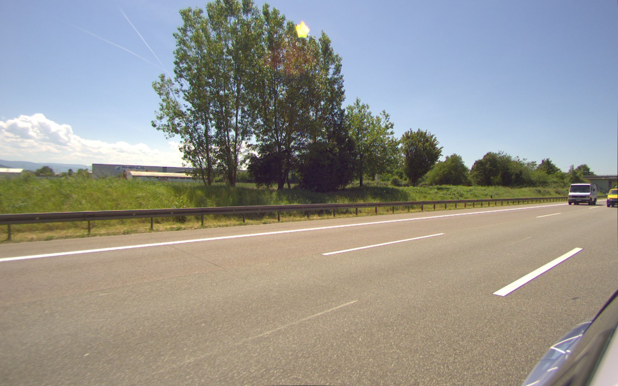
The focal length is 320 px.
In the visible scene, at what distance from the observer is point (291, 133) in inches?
1021

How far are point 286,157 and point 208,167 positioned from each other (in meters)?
5.81

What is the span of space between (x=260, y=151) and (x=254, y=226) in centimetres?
1390

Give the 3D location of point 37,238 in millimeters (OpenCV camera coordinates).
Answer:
(-8087, 1421, 9666)

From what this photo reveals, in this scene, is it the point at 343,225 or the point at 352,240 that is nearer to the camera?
the point at 352,240

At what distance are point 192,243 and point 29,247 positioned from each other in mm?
4041

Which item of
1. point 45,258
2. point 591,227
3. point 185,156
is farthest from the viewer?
point 185,156

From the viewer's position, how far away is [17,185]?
45.0 feet

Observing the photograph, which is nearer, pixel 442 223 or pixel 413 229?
pixel 413 229

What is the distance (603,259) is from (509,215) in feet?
45.9

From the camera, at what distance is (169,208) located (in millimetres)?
14667

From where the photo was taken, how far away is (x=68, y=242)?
9029 millimetres

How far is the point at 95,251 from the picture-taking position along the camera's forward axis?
25.2ft

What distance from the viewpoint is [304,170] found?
2587cm

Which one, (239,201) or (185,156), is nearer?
(239,201)

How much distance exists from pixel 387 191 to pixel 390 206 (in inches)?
142

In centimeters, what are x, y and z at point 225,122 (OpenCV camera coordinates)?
(-540, -436, 2167)

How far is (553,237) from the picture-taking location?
10246mm

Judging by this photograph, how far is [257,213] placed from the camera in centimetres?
1733

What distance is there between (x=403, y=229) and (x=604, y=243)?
222 inches

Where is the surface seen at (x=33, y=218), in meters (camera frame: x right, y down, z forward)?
(-8.27, 0.85, 9.74)

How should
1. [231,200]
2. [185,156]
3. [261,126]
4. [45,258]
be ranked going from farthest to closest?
1. [261,126]
2. [185,156]
3. [231,200]
4. [45,258]

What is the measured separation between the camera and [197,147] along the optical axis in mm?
21709
